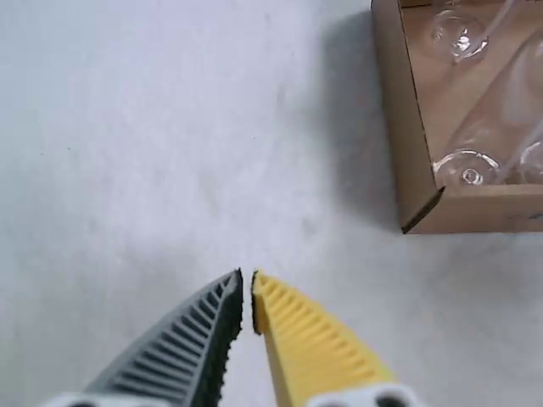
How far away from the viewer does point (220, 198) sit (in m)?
0.219

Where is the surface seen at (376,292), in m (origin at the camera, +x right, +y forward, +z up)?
(0.053, 0.196, -0.044)

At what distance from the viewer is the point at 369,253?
0.203 metres

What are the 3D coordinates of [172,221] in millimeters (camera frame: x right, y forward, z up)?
(-57, 216, -9)

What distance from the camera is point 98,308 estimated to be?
201 mm

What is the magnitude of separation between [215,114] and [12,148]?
5.01 inches

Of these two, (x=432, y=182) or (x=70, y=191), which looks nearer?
(x=432, y=182)

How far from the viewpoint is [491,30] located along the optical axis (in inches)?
9.12

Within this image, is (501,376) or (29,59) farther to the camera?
(29,59)

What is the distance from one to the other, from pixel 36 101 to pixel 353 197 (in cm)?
20.7

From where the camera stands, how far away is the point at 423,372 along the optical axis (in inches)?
7.14

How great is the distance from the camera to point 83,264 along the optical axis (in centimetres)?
21.0

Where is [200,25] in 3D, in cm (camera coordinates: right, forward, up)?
(-4.8, 25.4, 11.9)

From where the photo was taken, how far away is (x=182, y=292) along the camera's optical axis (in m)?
0.202

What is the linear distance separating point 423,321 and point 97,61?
24.9 centimetres

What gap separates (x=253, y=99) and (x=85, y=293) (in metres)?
0.146

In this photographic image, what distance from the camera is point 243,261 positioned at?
20.6cm

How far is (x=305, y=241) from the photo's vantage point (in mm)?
207

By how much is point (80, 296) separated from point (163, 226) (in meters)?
0.056

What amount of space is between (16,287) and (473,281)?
0.242 meters

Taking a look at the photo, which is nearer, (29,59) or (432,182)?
(432,182)
